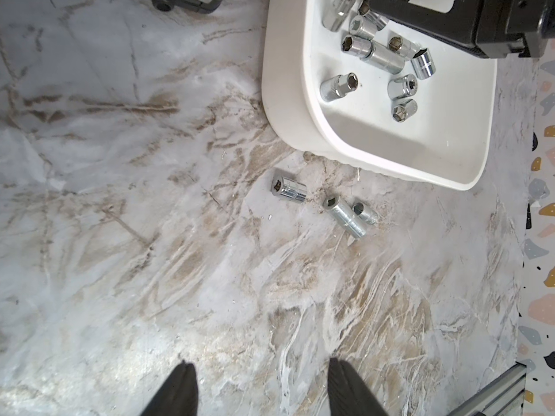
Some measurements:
Query: Could you estimate how far the point at [413, 414] is from the camera?
Result: 37.4 centimeters
Query: The point at [181, 14] and the point at [502, 226]: how much farther off is the second one?
Result: 32.4 centimeters
Query: Quick one: depth of the point at [128, 322]?
Result: 17.5 centimeters
Query: Depth-wise, which is further back, the point at [282, 317] or the point at [322, 127]?
Result: The point at [282, 317]
